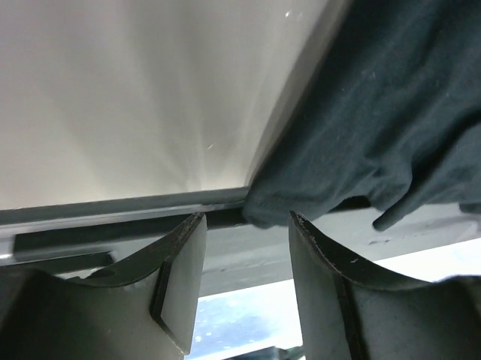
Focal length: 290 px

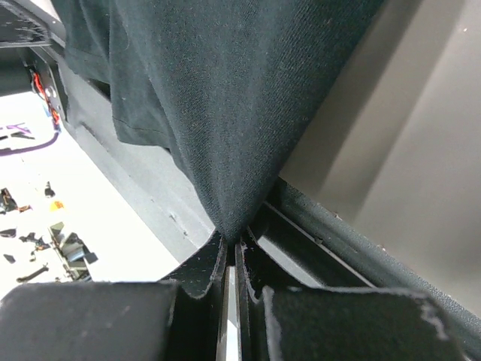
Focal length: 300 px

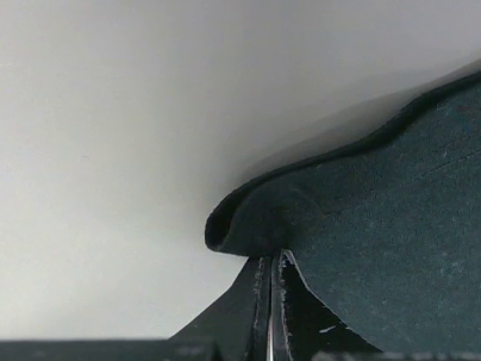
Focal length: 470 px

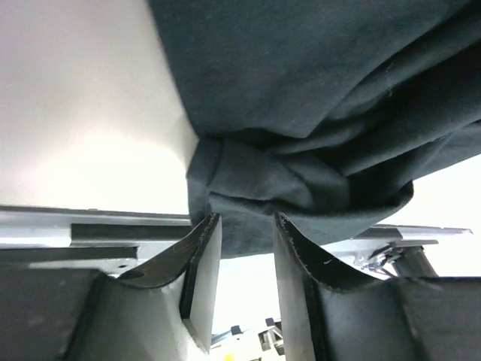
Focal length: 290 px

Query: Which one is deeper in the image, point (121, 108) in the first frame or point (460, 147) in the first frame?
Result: point (460, 147) in the first frame
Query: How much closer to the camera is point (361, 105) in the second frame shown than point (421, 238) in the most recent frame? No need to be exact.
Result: 441 millimetres
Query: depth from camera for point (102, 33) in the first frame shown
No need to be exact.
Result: 86 millimetres
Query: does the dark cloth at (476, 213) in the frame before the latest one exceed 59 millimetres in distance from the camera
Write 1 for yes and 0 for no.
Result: 1
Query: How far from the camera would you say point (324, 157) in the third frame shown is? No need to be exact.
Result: 129 millimetres
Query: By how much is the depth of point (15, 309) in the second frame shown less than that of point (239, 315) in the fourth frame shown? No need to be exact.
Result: 690 millimetres
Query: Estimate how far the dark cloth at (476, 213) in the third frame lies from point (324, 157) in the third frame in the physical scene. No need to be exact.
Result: 53 millimetres
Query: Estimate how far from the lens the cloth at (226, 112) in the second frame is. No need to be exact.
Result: 120 millimetres
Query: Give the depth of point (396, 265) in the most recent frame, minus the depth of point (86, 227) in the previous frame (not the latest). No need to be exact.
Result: 397 millimetres
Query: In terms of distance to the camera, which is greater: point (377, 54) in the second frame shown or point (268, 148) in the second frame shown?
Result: point (268, 148) in the second frame shown
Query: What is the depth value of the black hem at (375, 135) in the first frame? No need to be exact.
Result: 145 millimetres
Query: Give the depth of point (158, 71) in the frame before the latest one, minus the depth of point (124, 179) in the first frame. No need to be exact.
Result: -22 millimetres
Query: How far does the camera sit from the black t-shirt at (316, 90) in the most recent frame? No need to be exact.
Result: 125 millimetres
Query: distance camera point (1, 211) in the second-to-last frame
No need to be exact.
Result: 140 millimetres
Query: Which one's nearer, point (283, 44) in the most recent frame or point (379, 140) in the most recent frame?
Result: point (283, 44) in the most recent frame
